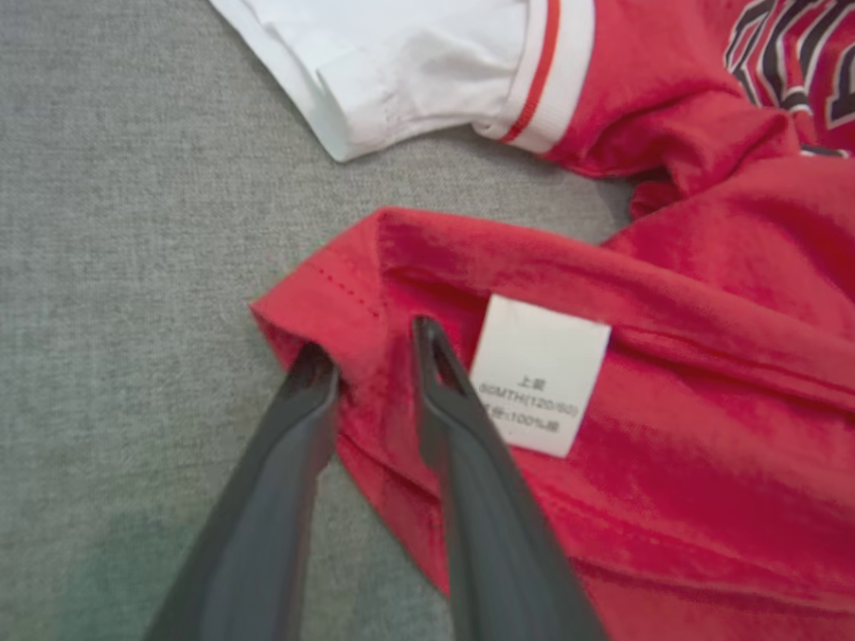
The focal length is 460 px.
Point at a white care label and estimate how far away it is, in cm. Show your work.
Location: (537, 372)
Edges: (472, 360), (591, 393)
Size in pixels = sqrt((591 - 472)^2 + (393 - 360)^2) = 123 px
True size ≈ 2.7 cm
Distance from the camera = focal length * true size / size in pixels = 460 * 2.7 / 123 = 10.1 cm
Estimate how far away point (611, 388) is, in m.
0.105
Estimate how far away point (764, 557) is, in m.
0.097
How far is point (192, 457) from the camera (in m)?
0.093
